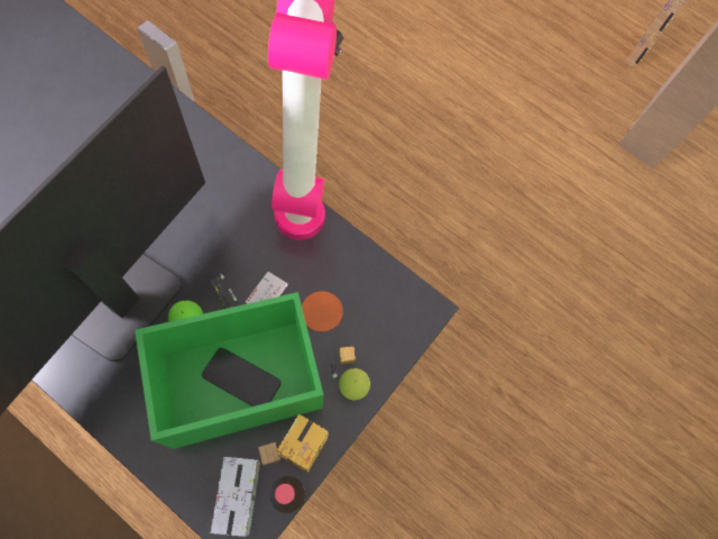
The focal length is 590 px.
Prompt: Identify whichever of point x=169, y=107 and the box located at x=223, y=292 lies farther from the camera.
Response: the box located at x=223, y=292

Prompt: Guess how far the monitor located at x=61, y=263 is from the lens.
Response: 1.005 m

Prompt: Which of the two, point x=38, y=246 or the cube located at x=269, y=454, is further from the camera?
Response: the cube located at x=269, y=454

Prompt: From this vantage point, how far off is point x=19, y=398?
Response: 2.037 m

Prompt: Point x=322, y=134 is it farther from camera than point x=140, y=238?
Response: yes

